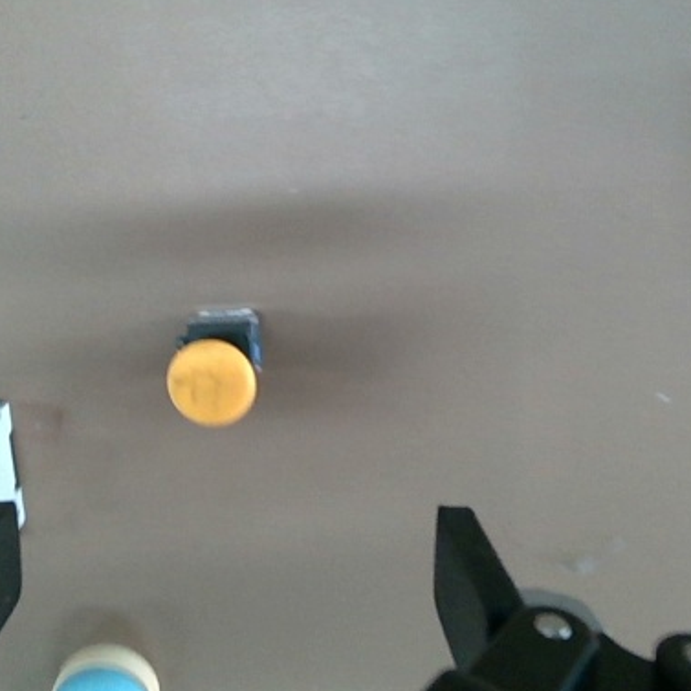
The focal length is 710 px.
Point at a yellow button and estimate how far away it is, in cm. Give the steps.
Pixel: (209, 374)
Opposite edges: (167, 383), (255, 383)
Apparent size = 255 − 167 = 88 px
Physical size ≈ 3.9 cm
Distance = focal length × physical size ÷ apparent size = 710 × 3.9 ÷ 88 = 31.5 cm
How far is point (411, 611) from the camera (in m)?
0.418
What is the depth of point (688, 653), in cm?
9.7
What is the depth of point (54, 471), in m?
0.406
